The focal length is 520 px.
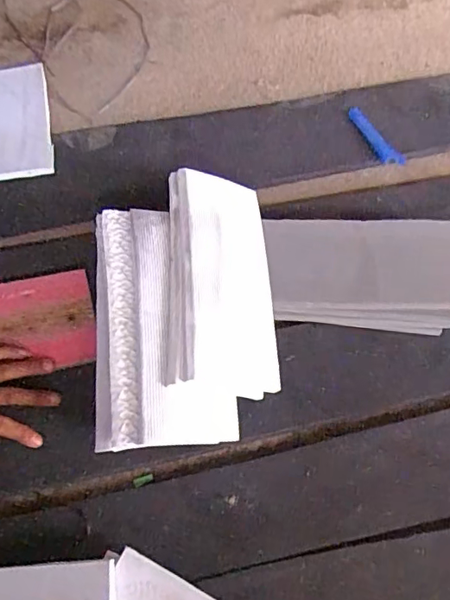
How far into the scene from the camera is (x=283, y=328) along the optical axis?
67.8 centimetres

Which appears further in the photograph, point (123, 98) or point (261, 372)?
point (123, 98)

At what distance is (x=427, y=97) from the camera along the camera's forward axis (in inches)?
34.28

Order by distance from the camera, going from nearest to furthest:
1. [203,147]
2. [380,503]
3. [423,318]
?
[380,503]
[423,318]
[203,147]

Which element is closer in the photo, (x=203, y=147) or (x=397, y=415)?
(x=397, y=415)

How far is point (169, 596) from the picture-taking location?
525 mm

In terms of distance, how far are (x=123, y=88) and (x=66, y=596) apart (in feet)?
2.41

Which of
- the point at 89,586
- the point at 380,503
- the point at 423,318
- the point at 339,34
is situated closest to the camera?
the point at 89,586

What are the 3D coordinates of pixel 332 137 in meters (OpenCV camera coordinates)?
(0.175, -0.263, 0.838)

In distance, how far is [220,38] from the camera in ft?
3.12

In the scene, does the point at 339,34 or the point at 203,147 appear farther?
the point at 339,34

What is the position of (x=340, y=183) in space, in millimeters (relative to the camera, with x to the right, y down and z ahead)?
(182, -183, 813)

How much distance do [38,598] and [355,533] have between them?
339 millimetres

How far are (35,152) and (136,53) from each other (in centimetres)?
28.6

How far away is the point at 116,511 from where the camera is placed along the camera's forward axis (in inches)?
23.01

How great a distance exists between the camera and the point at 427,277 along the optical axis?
68.8 centimetres

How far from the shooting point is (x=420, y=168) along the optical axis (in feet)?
2.66

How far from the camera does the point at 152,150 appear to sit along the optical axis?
82.3cm

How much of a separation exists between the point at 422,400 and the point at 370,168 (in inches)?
14.67

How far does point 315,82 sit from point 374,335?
0.47m

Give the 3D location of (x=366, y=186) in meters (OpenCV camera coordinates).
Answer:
(0.222, -0.178, 0.808)

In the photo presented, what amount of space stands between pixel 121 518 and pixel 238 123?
0.61m

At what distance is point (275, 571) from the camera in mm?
560
